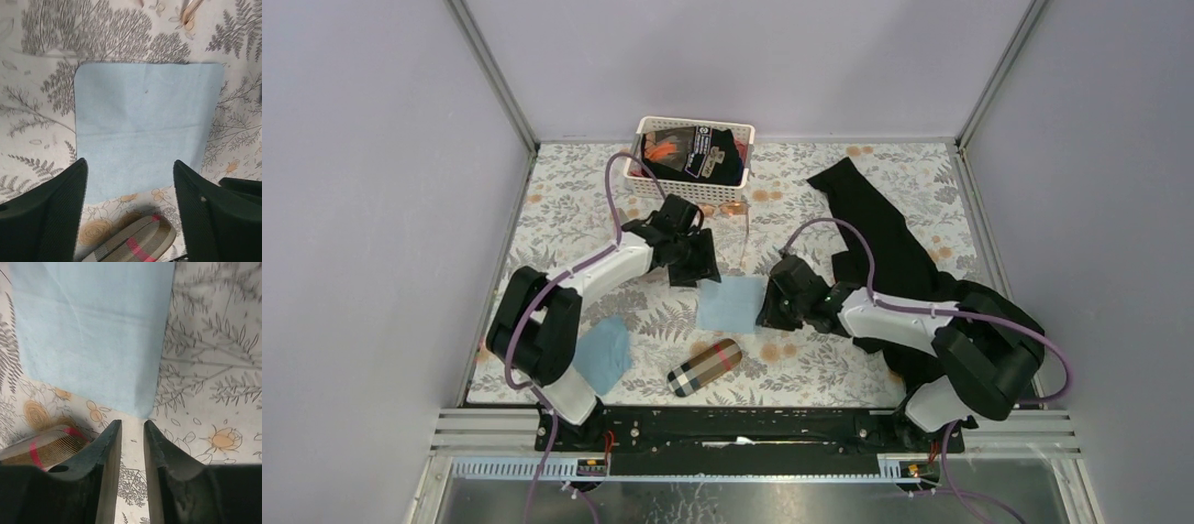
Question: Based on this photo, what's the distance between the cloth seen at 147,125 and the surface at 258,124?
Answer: Roughly 14.9 centimetres

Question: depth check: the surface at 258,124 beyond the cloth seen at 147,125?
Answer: Yes

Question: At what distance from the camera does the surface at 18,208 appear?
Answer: Roughly 7.3 centimetres

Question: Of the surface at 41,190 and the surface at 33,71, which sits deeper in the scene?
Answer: The surface at 33,71

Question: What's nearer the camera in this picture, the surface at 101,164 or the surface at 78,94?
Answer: The surface at 78,94

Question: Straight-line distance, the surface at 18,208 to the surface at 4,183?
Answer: Roughly 13.4 centimetres

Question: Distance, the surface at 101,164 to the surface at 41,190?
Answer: Roughly 12.1 centimetres

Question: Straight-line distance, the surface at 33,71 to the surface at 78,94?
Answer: Roughly 3.4 centimetres

